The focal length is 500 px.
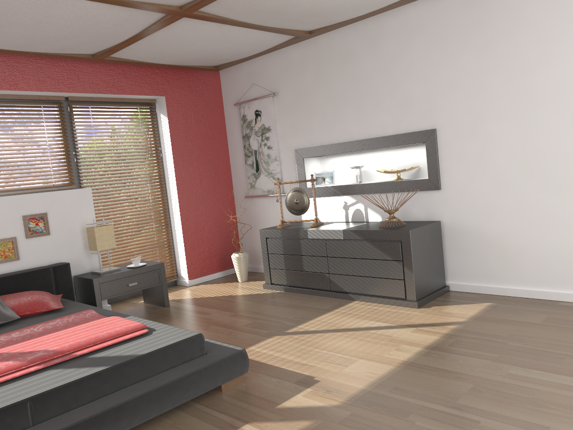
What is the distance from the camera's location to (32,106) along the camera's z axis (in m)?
4.58

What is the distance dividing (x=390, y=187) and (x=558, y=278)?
1528 millimetres

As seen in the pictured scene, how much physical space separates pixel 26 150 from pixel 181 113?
1.63 metres

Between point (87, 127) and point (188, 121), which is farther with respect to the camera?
point (188, 121)

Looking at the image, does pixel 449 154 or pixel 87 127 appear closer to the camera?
pixel 449 154

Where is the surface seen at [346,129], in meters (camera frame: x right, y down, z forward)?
(0.58, -0.82, 4.75)

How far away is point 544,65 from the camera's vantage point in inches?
138

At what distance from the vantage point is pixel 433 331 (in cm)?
327

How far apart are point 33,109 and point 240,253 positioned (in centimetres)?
245

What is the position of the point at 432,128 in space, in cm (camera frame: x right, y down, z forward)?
(122, -72, 414)

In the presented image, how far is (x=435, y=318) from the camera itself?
353cm

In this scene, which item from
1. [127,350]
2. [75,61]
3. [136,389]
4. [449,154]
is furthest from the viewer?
[75,61]

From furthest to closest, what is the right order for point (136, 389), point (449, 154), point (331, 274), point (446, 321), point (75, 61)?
1. point (75, 61)
2. point (331, 274)
3. point (449, 154)
4. point (446, 321)
5. point (136, 389)

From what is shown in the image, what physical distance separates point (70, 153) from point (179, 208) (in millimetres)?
1240

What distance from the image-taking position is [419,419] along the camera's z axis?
7.20 ft

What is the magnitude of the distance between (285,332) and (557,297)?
200 centimetres

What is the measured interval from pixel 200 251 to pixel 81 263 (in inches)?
55.6

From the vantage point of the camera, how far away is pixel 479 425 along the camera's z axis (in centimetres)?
210

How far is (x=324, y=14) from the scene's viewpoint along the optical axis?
3864mm

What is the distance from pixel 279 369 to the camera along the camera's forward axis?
2.92m

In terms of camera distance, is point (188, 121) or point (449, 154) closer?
point (449, 154)

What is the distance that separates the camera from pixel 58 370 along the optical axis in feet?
7.95

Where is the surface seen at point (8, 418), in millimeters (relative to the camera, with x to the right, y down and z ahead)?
(-1156, 845, 2061)
